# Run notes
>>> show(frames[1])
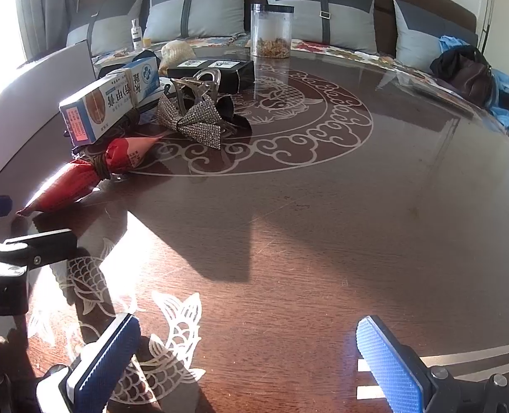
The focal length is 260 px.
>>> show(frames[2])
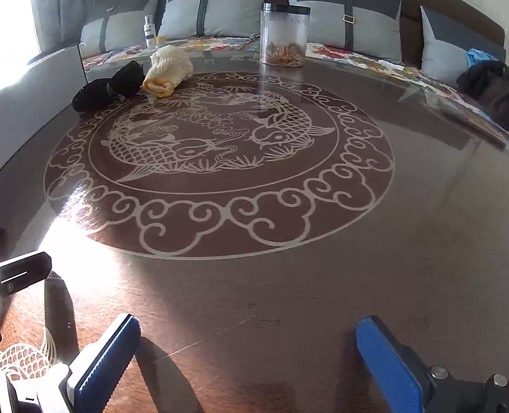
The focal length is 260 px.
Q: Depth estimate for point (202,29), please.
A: 1.024 m
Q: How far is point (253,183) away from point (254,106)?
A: 0.132 m
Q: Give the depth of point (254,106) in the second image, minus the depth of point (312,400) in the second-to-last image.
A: 0.184 m
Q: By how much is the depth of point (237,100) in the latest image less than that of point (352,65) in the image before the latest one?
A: 0.203 m
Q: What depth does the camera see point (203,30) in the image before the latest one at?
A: 1.061 m
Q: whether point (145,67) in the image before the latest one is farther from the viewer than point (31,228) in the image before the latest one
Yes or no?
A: yes
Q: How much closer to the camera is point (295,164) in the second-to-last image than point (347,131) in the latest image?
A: 0.043 m
